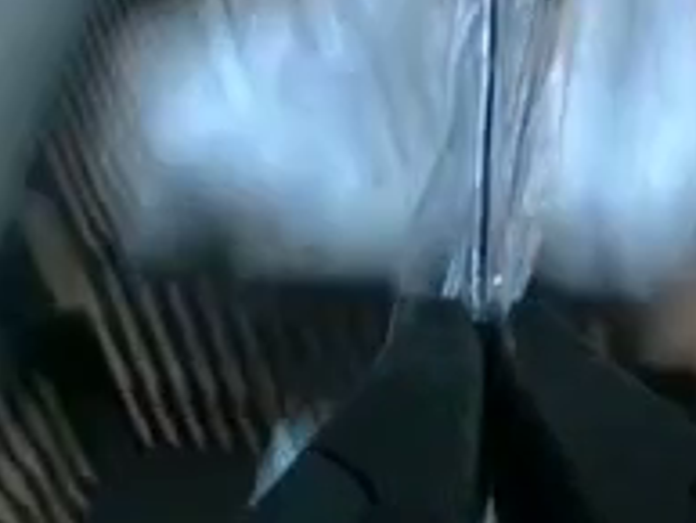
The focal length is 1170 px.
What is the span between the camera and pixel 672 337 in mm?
295

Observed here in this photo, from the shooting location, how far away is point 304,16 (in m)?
0.339

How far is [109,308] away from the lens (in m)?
0.309

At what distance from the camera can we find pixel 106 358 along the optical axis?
301 mm

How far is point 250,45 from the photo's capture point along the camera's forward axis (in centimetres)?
33.8

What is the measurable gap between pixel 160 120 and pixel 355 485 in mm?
277

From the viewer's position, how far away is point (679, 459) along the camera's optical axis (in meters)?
0.075

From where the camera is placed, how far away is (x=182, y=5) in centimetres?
36.6

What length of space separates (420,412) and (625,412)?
1.4cm

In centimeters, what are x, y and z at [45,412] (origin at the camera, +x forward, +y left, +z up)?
(29.8, 7.5, -3.7)

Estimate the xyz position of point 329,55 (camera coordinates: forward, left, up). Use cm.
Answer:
(33.1, 0.5, 5.9)

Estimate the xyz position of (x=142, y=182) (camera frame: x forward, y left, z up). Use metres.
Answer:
(0.328, 0.057, 0.023)

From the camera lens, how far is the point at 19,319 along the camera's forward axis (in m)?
0.314

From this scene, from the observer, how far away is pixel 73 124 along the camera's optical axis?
0.347 meters
